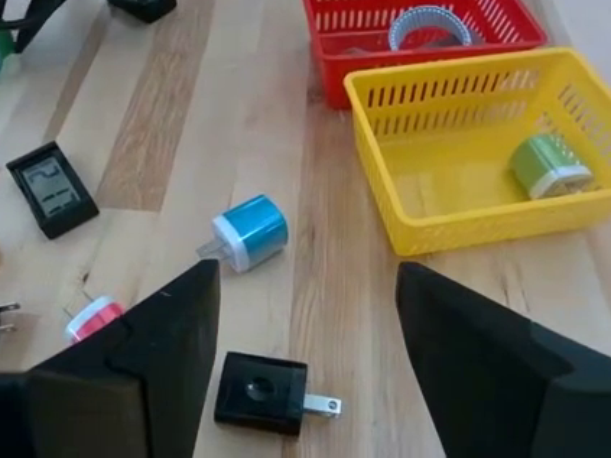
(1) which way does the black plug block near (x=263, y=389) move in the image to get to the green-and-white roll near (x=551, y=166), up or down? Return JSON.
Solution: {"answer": "up"}
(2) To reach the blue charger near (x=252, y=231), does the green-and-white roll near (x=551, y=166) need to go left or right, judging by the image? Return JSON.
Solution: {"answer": "left"}
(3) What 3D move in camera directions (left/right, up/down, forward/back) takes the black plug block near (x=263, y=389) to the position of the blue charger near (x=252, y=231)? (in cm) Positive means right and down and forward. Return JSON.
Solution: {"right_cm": -0.6, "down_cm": -6.6, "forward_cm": 5.0}
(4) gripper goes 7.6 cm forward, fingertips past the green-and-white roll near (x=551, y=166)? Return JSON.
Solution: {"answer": false}
